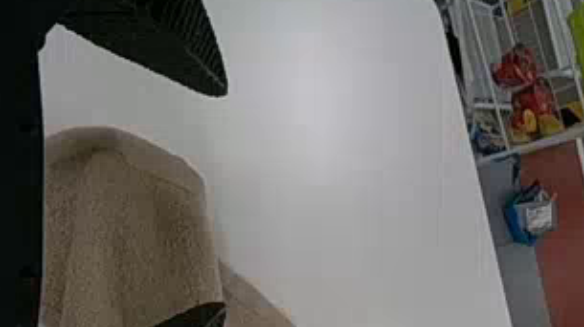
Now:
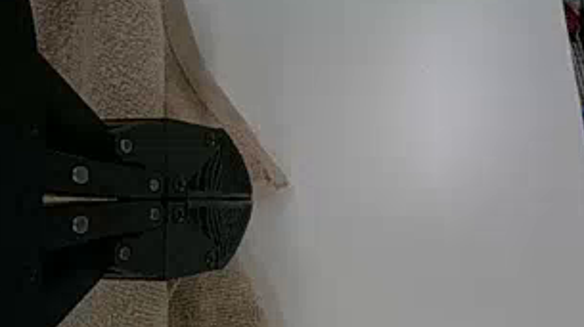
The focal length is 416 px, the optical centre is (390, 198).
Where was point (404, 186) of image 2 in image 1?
[373, 297]
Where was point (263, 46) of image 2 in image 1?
[255, 212]
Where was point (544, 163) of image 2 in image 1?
[463, 245]
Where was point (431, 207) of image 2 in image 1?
[393, 308]
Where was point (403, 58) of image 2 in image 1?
[358, 189]
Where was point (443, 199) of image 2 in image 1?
[400, 299]
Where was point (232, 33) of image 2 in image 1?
[230, 207]
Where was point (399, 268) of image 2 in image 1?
out of view
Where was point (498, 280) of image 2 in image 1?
out of view
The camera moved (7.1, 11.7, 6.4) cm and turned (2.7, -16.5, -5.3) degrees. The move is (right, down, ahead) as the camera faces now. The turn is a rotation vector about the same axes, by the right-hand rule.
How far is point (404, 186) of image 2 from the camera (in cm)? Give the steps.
In image 1: (373, 297)
Lens distortion: small
With the camera's turn undone = (373, 297) rotated by (-2.7, 16.5, 5.3) degrees = (485, 325)
Shift in y = 325 - 186 = 139 px
Pixels from centre = 325 - 198 = 127 px
Depth = (focal length × move down - pixels from centre × move ahead) / shift = (416 × 11.7 - 127 × 6.4) / 139 = (4867.2 - 812.8) / 139 = 4054.4 / 139 = 29.2 cm
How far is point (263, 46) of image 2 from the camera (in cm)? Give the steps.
In image 1: (255, 212)
Lens distortion: small
With the camera's turn undone = (255, 212) rotated by (-2.7, 16.5, 5.3) degrees = (377, 224)
Shift in y = 224 - 46 = 178 px
Pixels from centre = 224 - 198 = 26 px
Depth = (focal length × move down - pixels from centre × move ahead) / shift = (416 × 11.7 - 26 × 6.4) / 178 = (4867.2 - 166.4) / 178 = 4700.8 / 178 = 26.4 cm
